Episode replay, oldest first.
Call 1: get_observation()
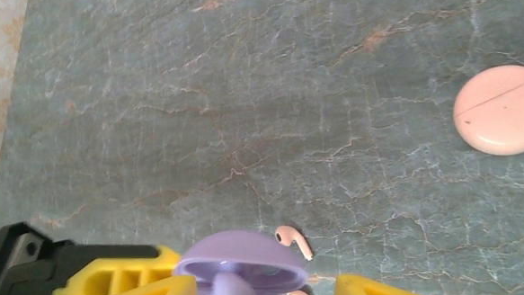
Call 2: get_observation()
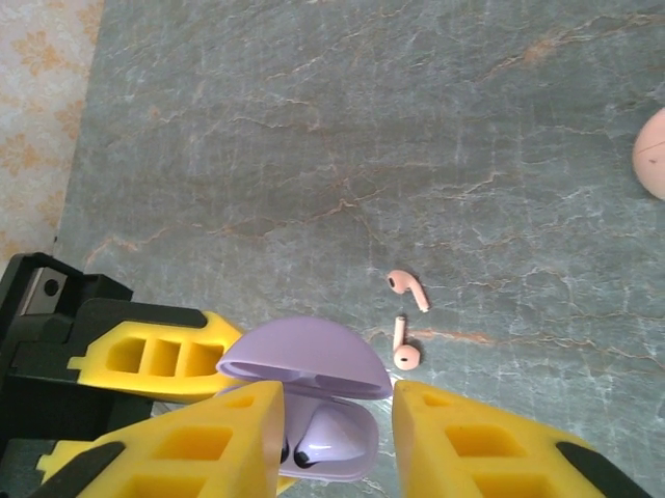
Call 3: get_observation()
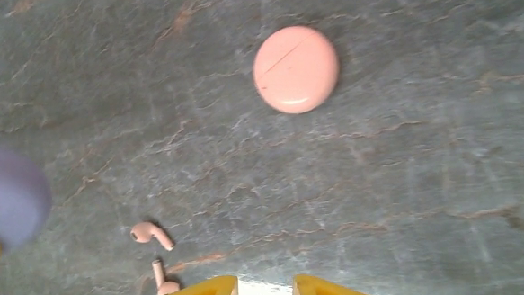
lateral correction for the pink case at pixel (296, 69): right 17 mm
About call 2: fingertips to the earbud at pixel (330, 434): 19 mm
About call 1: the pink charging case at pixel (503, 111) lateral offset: right 128 mm
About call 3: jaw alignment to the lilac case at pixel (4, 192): left 89 mm; up 10 mm
